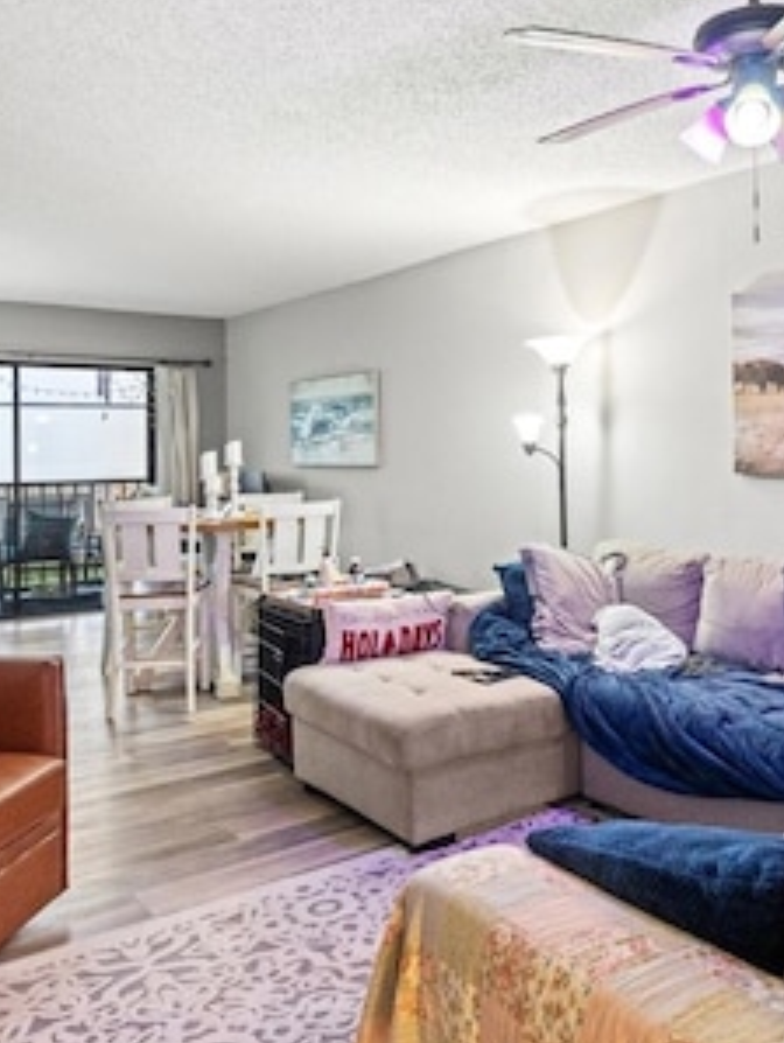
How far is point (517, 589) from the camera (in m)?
4.182
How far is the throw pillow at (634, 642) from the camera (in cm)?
378.3
